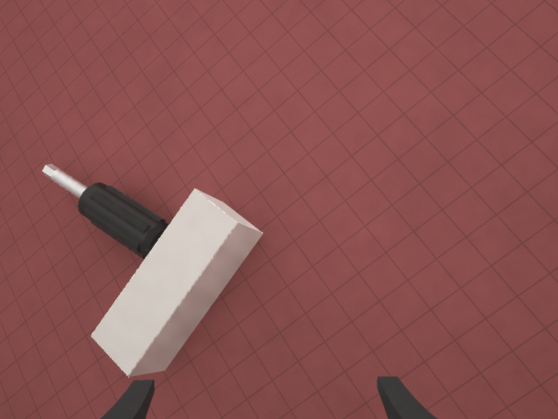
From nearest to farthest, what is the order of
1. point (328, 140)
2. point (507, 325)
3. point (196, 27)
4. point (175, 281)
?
point (507, 325) < point (175, 281) < point (328, 140) < point (196, 27)

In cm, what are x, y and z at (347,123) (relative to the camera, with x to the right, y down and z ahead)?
(3.8, -4.8, 28.3)

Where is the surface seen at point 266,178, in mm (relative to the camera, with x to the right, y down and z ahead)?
(-7, -18, 293)

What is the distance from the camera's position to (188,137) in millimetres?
316

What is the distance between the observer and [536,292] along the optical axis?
235 mm

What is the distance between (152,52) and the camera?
1.114 feet

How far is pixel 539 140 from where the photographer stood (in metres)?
0.248

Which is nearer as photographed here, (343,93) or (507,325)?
(507,325)

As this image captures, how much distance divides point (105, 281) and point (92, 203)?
5.1cm

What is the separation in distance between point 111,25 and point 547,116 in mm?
285

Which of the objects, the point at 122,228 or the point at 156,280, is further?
the point at 122,228

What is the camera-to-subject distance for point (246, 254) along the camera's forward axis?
28.4 centimetres

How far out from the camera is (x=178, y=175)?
0.313 m

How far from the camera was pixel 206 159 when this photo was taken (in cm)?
30.9

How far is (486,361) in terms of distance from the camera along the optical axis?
236 millimetres

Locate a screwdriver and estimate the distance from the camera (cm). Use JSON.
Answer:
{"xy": [114, 212], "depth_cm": 29.3}

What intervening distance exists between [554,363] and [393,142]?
0.424ft

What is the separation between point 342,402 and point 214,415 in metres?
0.072

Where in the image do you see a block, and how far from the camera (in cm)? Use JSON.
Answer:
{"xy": [175, 285], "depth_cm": 25.8}
